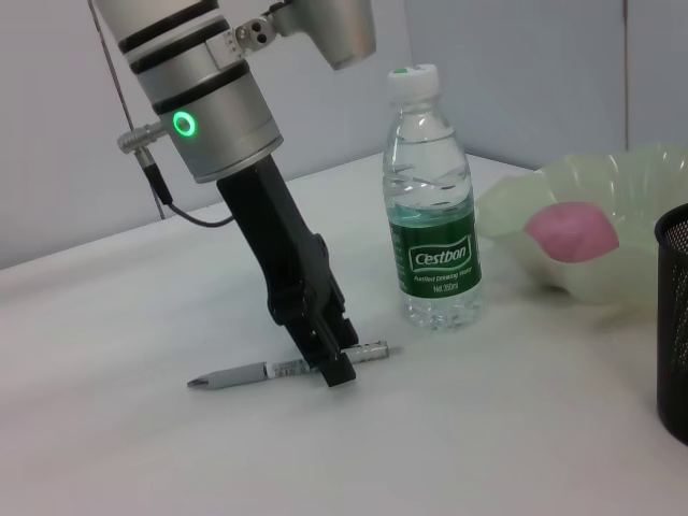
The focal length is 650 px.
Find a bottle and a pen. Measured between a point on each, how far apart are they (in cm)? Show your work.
Bottle: pixel (428, 188), depth ≈ 41.9 cm
Pen: pixel (261, 371), depth ≈ 44.2 cm
Offset in the image plane ≈ 16.4 cm
Depth offset = 44.2 − 41.9 = 2.3 cm
Distance = √(offset in the image plane² + depth offset²) = √(16.4² + 2.3²) = 16.6 cm
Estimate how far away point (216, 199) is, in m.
0.864
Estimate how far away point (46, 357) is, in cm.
53.6
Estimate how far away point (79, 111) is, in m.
0.764
